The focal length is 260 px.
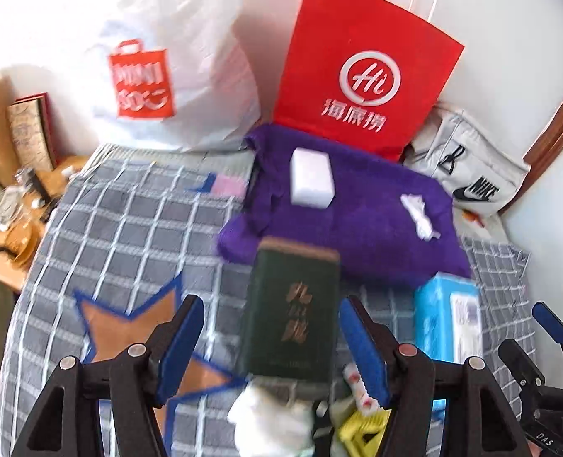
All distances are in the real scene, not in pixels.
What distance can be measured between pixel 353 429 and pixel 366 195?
31.4 centimetres

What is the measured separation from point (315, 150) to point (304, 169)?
0.066 metres

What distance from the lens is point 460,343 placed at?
21.5cm

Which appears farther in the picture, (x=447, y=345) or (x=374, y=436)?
(x=447, y=345)

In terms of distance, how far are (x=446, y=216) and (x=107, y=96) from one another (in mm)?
534

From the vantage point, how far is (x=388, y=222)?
352 mm

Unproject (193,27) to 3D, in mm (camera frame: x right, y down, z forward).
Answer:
(-81, -192, 175)

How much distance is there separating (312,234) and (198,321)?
22.4 cm

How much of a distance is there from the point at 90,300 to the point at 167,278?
9.2 centimetres

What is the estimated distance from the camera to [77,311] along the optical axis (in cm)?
19.0

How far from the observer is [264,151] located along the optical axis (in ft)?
1.109

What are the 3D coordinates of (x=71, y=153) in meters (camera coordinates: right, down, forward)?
(-0.577, -0.212, 0.502)

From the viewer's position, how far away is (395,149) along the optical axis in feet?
1.250

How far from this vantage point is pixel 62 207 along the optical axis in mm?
240

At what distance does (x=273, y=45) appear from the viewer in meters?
0.333

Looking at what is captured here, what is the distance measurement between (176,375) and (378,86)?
1.221ft

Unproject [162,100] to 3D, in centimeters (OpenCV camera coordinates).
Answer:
(-13.1, -14.4, 23.6)

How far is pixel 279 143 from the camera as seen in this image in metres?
0.363

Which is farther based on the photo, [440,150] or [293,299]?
[440,150]

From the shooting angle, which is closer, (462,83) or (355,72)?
(355,72)

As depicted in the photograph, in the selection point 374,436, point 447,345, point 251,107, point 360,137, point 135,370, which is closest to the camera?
point 135,370

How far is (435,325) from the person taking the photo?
0.781 feet

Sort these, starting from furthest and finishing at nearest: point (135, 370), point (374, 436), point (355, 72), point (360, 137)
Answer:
point (360, 137)
point (355, 72)
point (374, 436)
point (135, 370)
